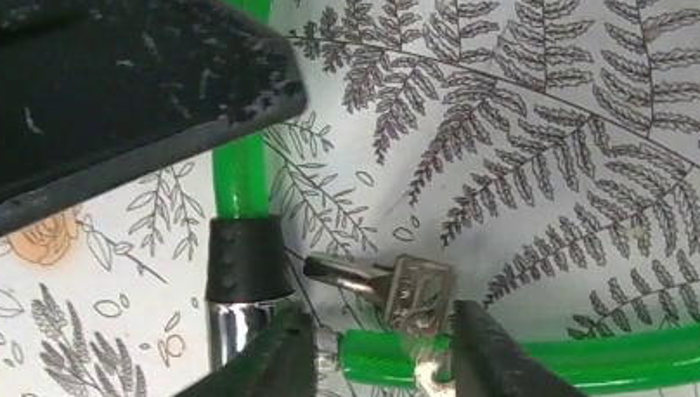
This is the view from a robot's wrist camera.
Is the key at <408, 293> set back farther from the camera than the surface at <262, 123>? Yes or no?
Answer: yes
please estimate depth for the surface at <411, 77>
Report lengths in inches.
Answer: about 7.1 inches
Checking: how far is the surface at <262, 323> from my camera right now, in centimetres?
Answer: about 17.5 centimetres
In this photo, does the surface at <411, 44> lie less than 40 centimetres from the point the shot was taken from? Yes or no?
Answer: yes
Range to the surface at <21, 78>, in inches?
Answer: about 3.9 inches
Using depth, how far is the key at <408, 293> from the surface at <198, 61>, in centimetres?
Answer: about 8.7 centimetres
